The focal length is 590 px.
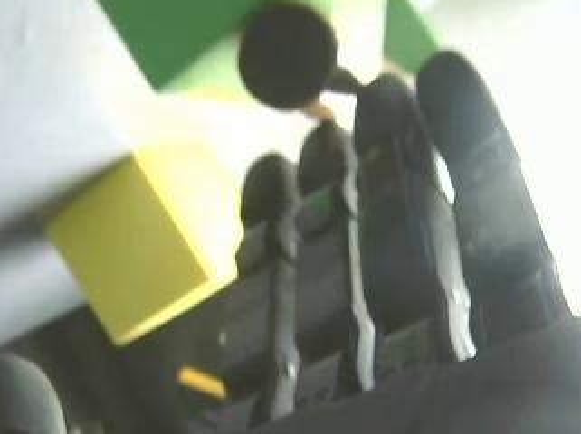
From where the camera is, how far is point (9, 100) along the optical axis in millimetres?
263

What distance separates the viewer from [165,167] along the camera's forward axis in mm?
456

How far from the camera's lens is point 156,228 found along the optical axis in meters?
0.43

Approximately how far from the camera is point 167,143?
0.46m

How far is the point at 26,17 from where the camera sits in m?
0.22

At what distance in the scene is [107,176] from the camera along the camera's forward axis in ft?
1.46

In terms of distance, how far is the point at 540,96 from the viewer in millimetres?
674

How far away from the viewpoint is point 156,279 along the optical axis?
435 mm

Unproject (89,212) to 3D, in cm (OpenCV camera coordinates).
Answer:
(-15.1, -0.3, 45.2)

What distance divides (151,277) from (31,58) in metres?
0.22

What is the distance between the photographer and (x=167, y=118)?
411 millimetres

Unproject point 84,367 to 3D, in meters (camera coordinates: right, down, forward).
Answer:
(-0.343, 0.250, 0.963)

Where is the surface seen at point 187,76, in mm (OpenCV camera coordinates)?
(-27, -37, 165)
